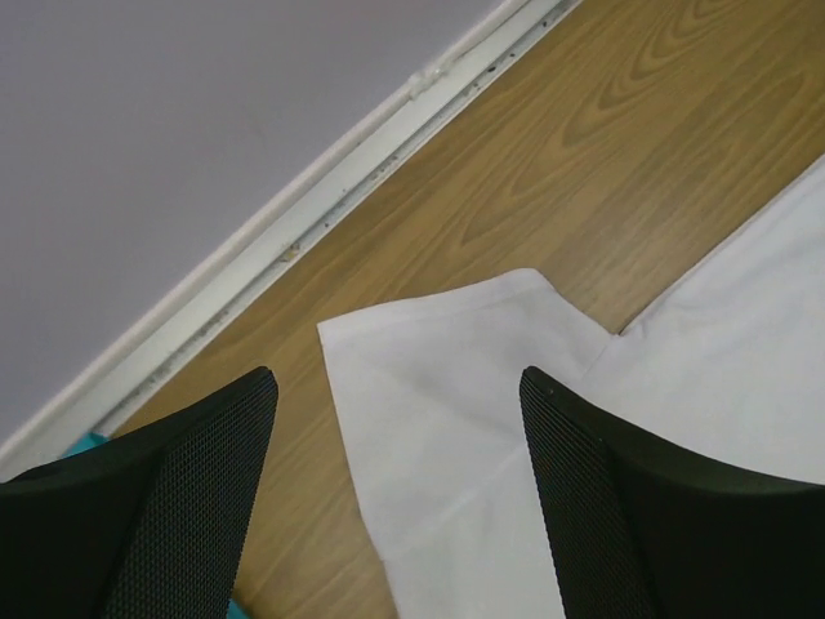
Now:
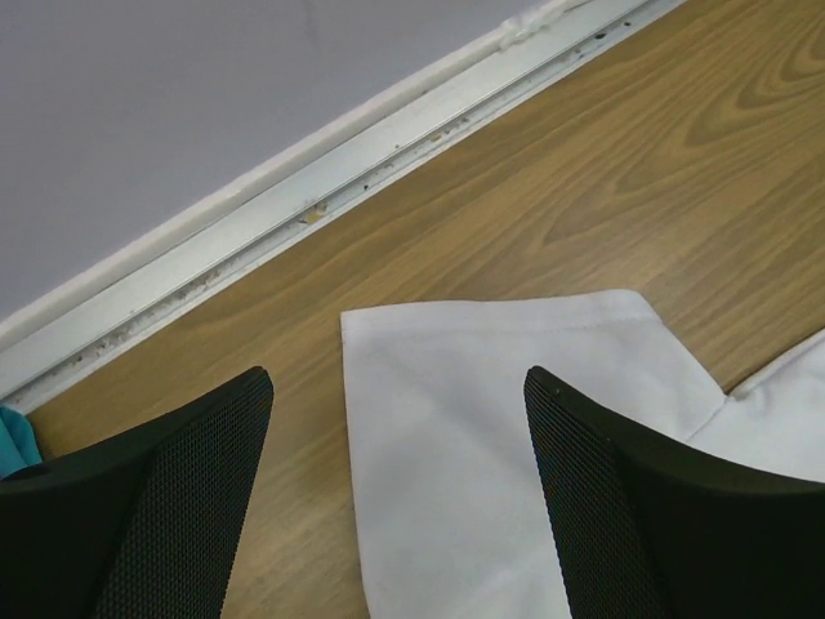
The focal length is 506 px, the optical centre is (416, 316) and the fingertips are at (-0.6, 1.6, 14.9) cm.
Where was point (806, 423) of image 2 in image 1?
[677, 345]
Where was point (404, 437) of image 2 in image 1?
[377, 407]
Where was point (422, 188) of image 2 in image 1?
[364, 220]
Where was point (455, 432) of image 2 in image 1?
[415, 397]
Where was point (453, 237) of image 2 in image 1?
[393, 252]
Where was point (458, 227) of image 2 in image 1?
[396, 243]
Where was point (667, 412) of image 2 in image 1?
[565, 354]
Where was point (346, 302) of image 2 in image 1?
[321, 315]
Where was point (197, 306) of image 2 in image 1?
[214, 338]
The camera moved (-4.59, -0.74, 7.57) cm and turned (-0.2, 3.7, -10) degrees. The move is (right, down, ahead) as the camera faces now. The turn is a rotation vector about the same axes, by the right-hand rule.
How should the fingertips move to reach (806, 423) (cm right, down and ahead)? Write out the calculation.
Same point in image 1: (677, 345)
Lens distortion: small
Corrected for the turn = (677, 345) rotated by (0.2, -3.7, 10) degrees = (629, 383)
Disparity in x = 629 − 806 = -177 px
Pixels from centre = 629 − 416 = 213 px
Depth = (focal length × move right − pixels from centre × move ahead) ÷ disparity = (506 × (-4.59) − 213 × 7.57) ÷ (-177) = (-2322.54 − 1612.41) ÷ (-177) = -3934.95 ÷ (-177) = 22.2 cm
Right of the camera ≈ 17.4 cm
Down from the camera ≈ 4.8 cm
From the fingertips = (right, down, depth) − fingertips = (17.4, 4.8, 22.2) − (-0.6, 1.6, 14.9) = (18.0, 3.2, 7.3) cm
Between the fingers? no
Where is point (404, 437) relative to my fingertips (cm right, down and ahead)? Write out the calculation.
Same point in image 1: (377, 407)
Lens distortion: small
Corrected for the turn = (377, 407) rotated by (0.2, -3.7, 10) degrees = (329, 395)
Disparity in x = 329 − 404 = -75 px
Pixels from centre = 329 − 416 = -87 px
Depth = (focal length × move right − pixels from centre × move ahead) ÷ disparity = (506 × (-4.59) − (-87) × 7.57) ÷ (-75) = (-2322.54 − (-658.59)) ÷ (-75) = -1663.95 ÷ (-75) = 22.2 cm
Right of the camera = (x − centre x) × depth ÷ focal length = (404 − 416) × 22.2 ÷ 506 = -0.5 cm
Down from the camera = (y − centre y) × depth ÷ focal length = (437 − 316) × 22.2 ÷ 506 = 5.3 cm
From the fingertips = (right, down, depth) − fingertips = (-0.5, 5.3, 22.2) − (-0.6, 1.6, 14.9) = (0.1, 3.7, 7.3) cm
Between the fingers? no
